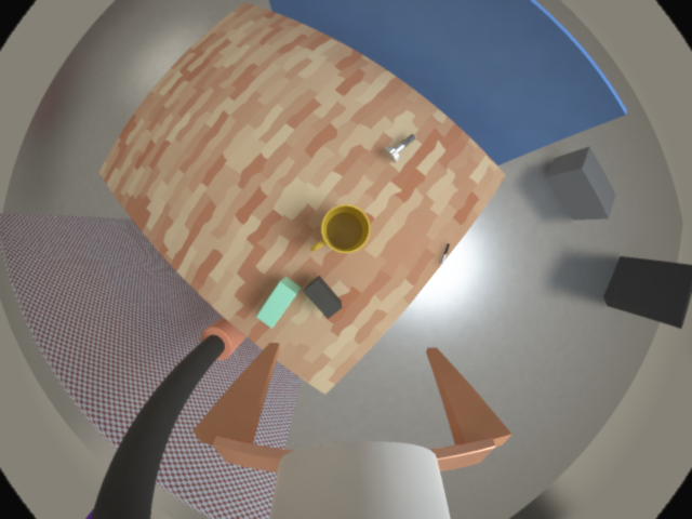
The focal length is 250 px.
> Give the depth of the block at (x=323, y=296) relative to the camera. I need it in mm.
about 492 mm
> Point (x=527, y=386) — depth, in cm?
about 140.8 cm
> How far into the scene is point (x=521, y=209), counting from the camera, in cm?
about 128.8 cm
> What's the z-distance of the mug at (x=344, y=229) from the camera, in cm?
about 53.7 cm
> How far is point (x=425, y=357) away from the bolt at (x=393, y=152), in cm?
about 122.3 cm
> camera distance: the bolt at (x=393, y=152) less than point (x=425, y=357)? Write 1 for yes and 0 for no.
1
